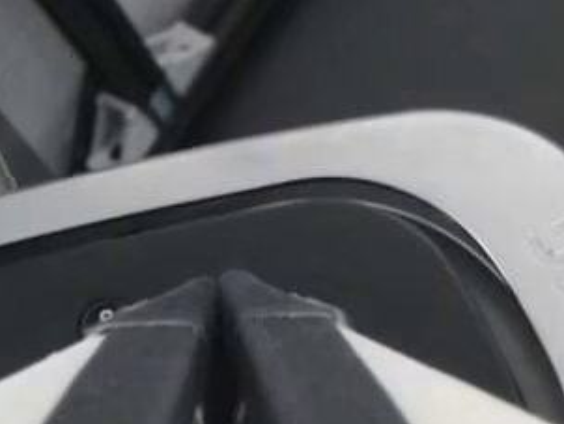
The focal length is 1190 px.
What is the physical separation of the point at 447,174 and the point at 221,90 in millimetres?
339

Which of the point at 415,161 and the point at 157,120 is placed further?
the point at 157,120

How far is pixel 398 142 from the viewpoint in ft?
0.59

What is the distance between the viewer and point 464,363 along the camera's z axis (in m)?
0.16

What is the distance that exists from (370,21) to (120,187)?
0.34 meters

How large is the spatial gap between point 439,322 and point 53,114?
0.32m

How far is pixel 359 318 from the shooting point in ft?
0.55

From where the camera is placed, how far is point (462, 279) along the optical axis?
169mm

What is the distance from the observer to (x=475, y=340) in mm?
165

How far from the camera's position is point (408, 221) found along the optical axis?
172mm

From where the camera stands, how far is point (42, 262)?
0.17m

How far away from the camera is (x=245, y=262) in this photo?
6.69 inches

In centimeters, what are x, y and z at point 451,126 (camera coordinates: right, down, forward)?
(2.5, -1.3, 18.0)

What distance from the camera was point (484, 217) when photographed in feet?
0.57

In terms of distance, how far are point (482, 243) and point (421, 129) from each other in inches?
0.80

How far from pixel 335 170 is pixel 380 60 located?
327 mm

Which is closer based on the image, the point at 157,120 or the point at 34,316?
the point at 34,316

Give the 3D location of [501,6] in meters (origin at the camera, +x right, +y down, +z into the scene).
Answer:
(0.089, -0.083, 0.491)

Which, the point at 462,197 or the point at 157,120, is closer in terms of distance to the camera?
the point at 462,197

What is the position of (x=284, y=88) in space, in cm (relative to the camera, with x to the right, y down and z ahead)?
(0.1, -5.2, 50.3)
